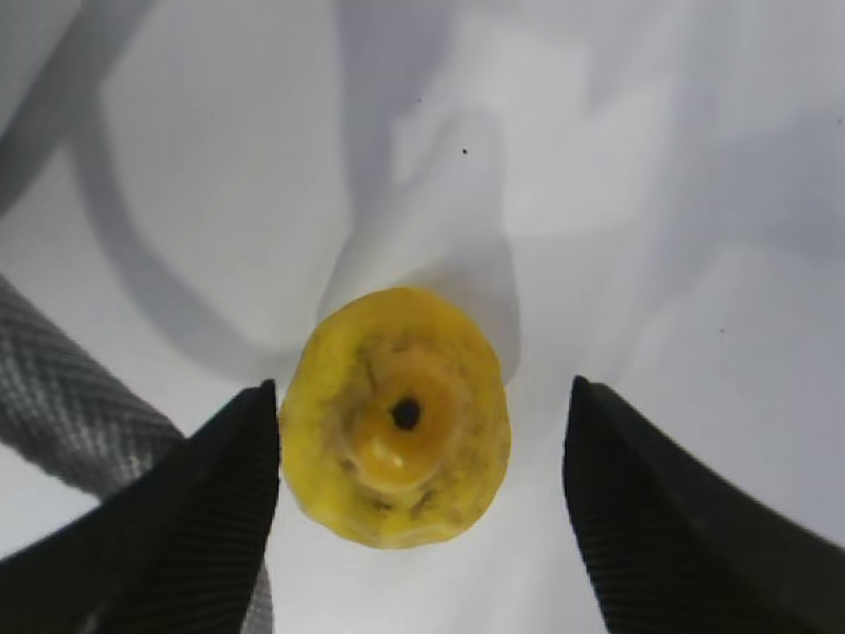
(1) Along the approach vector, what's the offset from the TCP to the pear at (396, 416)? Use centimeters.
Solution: 2.0 cm
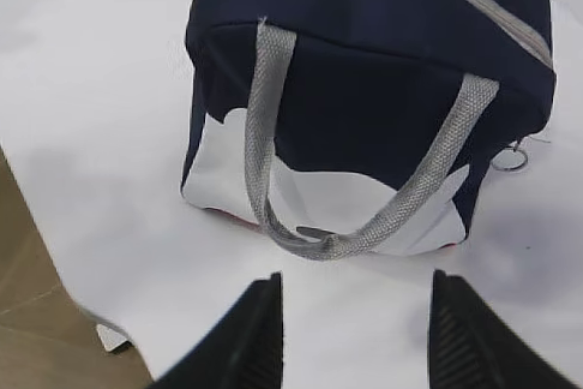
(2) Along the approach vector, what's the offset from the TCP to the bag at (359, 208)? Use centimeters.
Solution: 25.1 cm
